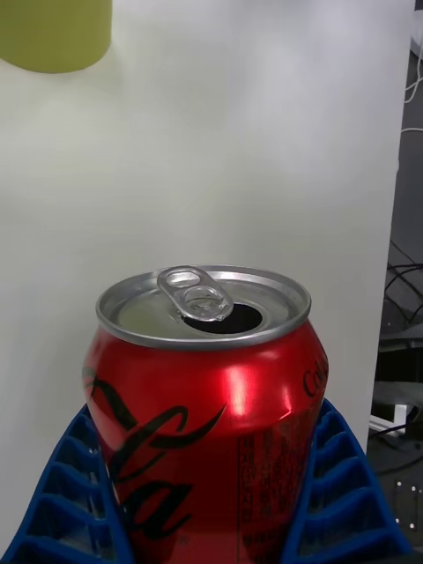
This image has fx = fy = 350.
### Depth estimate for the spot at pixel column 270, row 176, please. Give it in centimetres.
43.8 cm

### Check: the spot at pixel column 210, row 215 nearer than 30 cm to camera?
no

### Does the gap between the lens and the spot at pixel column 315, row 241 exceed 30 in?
no

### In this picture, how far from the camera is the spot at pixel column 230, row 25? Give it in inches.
20.9 in

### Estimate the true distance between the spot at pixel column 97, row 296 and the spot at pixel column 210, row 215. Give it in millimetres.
155 mm

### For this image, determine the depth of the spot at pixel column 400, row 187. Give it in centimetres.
157.9 cm

